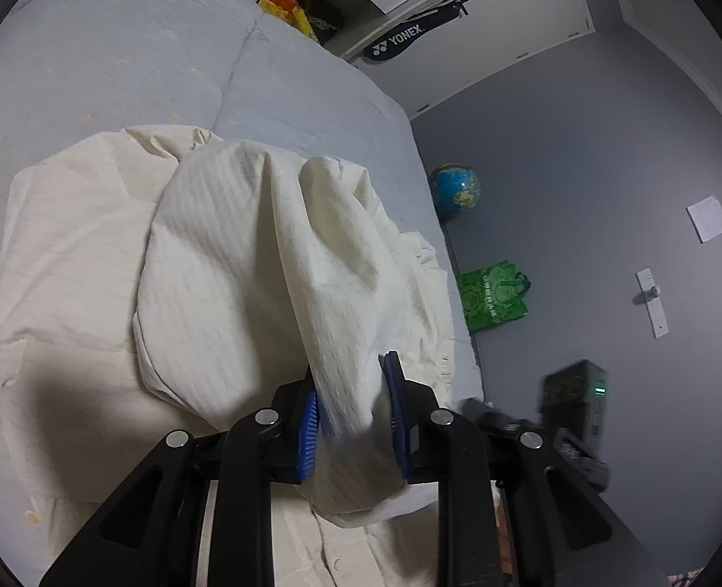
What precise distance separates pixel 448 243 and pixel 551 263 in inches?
26.05

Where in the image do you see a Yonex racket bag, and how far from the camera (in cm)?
[404, 38], 131.6 cm

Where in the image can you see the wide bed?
[91, 79]

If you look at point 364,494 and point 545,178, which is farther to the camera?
point 545,178

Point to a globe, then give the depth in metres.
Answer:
(455,191), 1.434 metres

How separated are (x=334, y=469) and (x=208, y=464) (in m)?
0.049

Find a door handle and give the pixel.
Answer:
(652, 301)

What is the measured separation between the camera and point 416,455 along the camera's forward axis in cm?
6.5

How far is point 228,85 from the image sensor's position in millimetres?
328

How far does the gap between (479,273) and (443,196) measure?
1.465 ft

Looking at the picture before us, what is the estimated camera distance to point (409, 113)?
2057 millimetres

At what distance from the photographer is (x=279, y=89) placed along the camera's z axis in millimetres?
420

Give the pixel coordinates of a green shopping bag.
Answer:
[493, 295]

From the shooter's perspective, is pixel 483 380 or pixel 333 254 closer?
pixel 333 254

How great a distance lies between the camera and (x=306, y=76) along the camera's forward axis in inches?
19.76

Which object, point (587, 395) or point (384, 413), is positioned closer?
point (384, 413)

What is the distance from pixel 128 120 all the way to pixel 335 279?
0.308 metres

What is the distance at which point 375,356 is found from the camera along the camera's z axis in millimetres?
100

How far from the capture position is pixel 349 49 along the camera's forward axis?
1.036 metres

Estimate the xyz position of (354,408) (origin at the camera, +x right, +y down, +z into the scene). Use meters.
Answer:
(-0.002, 0.037, 0.091)

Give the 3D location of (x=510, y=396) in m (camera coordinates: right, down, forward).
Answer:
(0.792, 0.544, 1.360)

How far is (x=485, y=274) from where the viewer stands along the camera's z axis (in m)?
1.415
